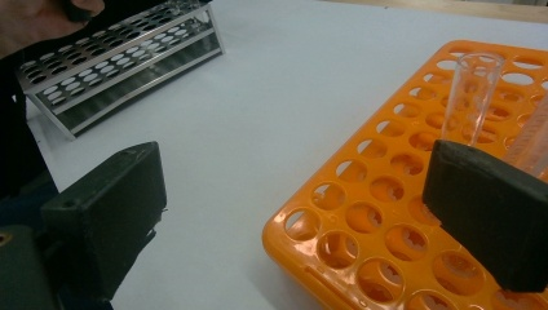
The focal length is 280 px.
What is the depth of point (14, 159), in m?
1.16
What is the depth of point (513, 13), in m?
0.38
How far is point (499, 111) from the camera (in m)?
0.18
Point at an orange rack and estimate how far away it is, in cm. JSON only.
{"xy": [354, 237], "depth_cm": 13.7}
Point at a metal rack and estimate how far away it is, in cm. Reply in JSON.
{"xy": [136, 57], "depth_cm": 37.1}
